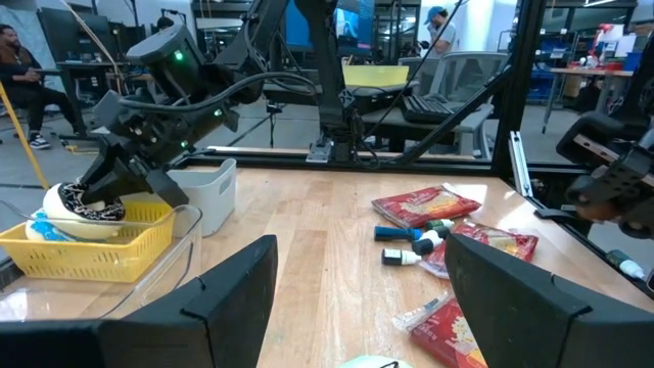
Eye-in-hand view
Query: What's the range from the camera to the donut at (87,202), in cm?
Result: Around 39.0 cm.
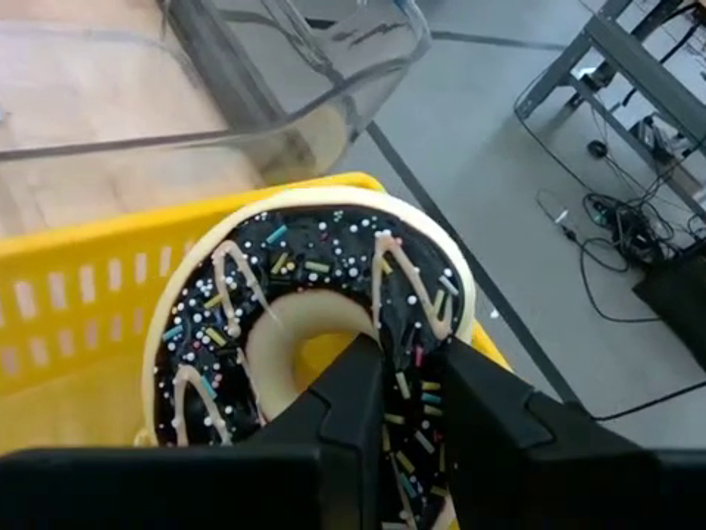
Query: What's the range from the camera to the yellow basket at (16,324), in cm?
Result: Around 11.7 cm.
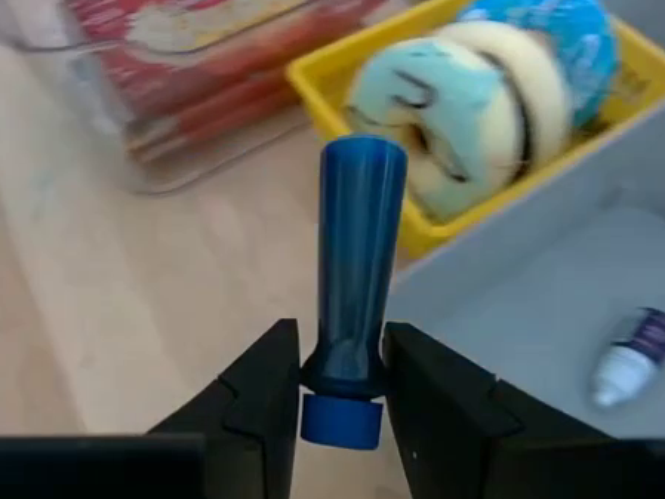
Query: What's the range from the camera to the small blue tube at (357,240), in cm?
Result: Around 9.9 cm.
